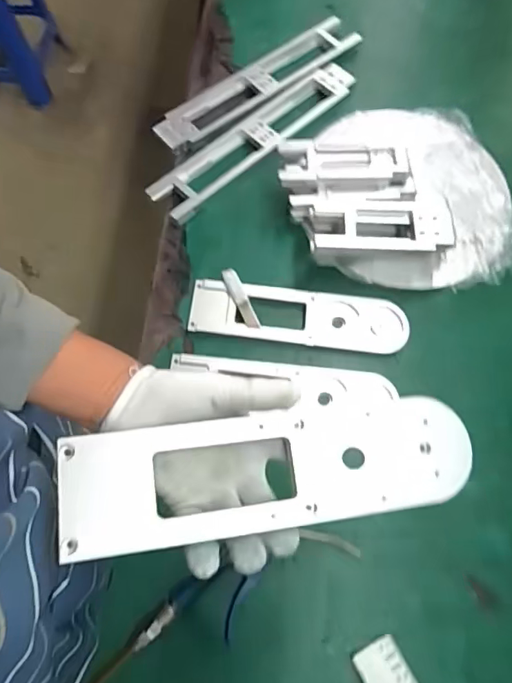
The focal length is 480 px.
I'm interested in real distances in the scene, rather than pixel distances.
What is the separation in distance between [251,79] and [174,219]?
0.943 feet

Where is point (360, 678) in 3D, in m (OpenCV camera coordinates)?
(0.111, 0.356, 0.511)

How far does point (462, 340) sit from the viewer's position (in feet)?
2.184

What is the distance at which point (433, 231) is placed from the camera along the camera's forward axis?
2.079ft

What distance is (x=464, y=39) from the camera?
85.6cm

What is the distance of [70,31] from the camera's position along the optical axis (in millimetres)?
1683

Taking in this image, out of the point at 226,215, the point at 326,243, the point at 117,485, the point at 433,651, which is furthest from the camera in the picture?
the point at 226,215

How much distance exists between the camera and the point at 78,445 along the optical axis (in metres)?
0.336

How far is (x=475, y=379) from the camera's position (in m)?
0.648

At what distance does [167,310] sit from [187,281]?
52 millimetres

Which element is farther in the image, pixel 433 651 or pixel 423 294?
pixel 423 294

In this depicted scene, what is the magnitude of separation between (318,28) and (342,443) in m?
0.754

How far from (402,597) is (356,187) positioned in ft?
1.708

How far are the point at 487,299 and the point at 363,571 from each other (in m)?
0.400

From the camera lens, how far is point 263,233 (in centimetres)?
74.1

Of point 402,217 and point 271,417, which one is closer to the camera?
point 271,417

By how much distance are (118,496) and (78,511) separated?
0.027 metres

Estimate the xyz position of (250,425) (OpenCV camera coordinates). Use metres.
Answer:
(-0.004, 0.063, 0.360)

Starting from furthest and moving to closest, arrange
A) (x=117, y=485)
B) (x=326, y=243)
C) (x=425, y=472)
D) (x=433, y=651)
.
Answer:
(x=326, y=243) > (x=433, y=651) > (x=425, y=472) > (x=117, y=485)

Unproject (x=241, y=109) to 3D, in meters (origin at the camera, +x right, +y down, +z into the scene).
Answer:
(-0.023, -0.373, 0.780)

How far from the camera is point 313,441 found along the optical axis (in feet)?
1.200

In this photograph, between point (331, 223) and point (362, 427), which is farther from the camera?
point (331, 223)

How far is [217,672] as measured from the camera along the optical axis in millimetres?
595
